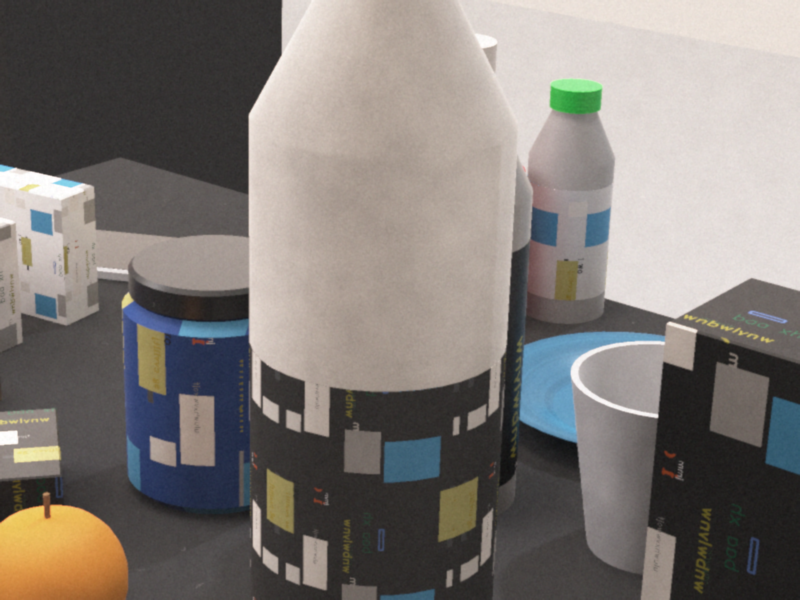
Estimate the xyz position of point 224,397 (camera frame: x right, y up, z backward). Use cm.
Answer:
(-7.8, -4.3, -75.9)

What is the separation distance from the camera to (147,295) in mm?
755

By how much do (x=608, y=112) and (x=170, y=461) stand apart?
4.220 meters

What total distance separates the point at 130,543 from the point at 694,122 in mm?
4210

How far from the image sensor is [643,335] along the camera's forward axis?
96.0 centimetres

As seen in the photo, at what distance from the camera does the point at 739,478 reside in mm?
602

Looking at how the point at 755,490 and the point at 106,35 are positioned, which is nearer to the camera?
the point at 755,490

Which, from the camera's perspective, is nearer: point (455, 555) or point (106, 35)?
point (455, 555)

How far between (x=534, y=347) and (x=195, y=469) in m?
0.242

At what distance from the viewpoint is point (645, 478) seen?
722 mm

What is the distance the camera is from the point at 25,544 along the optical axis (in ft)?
2.142

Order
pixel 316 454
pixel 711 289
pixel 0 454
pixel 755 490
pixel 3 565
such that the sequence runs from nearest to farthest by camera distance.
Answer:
1. pixel 316 454
2. pixel 755 490
3. pixel 3 565
4. pixel 0 454
5. pixel 711 289

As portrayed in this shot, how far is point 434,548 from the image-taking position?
57.2 cm

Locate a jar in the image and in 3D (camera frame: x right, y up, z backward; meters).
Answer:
(189, 373), at (-0.093, -0.032, -0.755)

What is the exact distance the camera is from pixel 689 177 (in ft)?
14.195

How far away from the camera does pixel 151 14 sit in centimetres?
282.4

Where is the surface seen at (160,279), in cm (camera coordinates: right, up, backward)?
(-10.6, 0.9, -75.6)

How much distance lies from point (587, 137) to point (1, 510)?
410 millimetres
